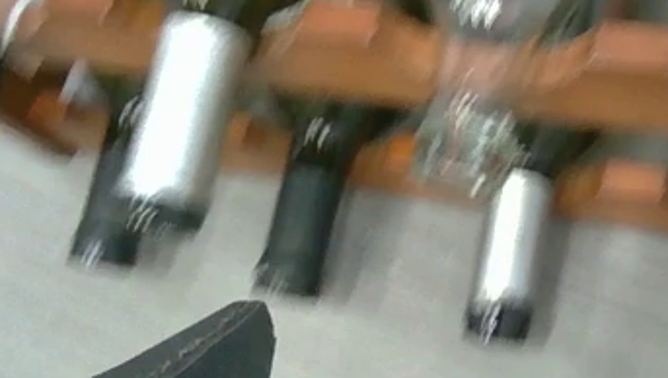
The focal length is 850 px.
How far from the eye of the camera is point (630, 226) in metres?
0.368

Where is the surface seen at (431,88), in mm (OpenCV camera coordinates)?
(31, -31, 262)

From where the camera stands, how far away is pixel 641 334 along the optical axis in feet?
1.151

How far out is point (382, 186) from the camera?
1.348 feet

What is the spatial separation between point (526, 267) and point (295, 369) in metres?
0.124

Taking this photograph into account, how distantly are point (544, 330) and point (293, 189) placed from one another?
0.418 feet

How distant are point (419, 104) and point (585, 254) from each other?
0.445ft

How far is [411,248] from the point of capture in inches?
15.77

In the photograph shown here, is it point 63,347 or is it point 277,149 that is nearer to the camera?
point 277,149

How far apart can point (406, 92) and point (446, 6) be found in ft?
0.112

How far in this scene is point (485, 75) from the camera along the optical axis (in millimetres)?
249

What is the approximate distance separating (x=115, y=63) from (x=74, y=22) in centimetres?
2.2

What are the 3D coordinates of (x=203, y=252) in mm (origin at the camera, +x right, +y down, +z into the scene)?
(-62, 32, 435)

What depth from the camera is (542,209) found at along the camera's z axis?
0.345 metres

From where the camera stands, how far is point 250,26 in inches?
11.41

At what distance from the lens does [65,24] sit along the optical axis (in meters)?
0.318

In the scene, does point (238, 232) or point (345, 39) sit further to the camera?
point (238, 232)

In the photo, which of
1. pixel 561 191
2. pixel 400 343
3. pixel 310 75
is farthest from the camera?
pixel 400 343

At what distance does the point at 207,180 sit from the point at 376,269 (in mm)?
142

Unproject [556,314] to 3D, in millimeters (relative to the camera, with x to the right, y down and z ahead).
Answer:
(99, 56, 367)

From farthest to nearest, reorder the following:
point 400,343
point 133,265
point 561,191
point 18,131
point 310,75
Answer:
1. point 18,131
2. point 133,265
3. point 400,343
4. point 561,191
5. point 310,75

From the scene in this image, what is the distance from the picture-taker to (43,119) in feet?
1.466
